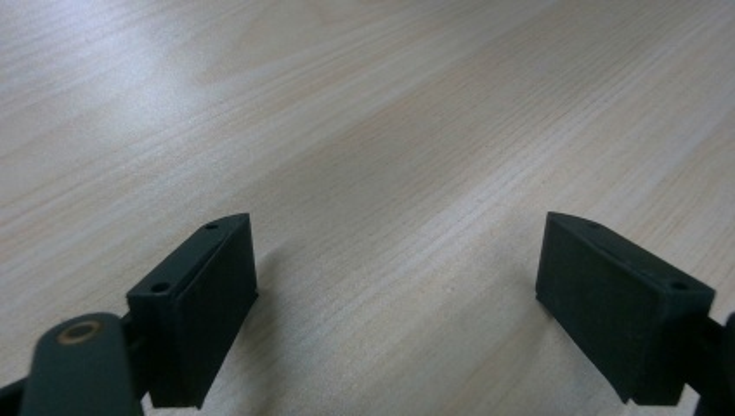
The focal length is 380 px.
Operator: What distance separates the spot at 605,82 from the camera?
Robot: 14.7 cm
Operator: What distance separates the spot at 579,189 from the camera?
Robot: 12.2 cm
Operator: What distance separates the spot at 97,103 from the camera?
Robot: 13.8 cm
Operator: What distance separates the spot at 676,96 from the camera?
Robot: 14.4 cm
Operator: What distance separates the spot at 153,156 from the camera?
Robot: 12.7 cm
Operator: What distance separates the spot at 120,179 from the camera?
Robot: 12.2 cm
